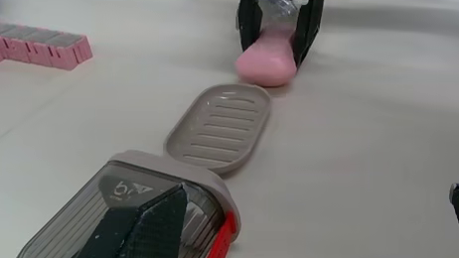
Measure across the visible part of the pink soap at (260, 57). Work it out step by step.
Actual size ≈ 4.3 cm
Endpoints: (238, 59), (292, 55)
Size in the image = √((292 - 238)² + (59 - 55)²) = 54 px
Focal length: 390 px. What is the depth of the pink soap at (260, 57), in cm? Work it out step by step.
Distance from the camera = focal length × actual size / size in the image = 390 × 4.3 / 54 = 31.1 cm
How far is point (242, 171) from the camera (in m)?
0.24
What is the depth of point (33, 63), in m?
0.34
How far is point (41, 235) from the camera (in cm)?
15.8
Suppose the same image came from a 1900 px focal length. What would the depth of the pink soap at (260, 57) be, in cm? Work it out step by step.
Distance from the camera = focal length × actual size / size in the image = 1900 × 4.3 / 54 = 151.3 cm
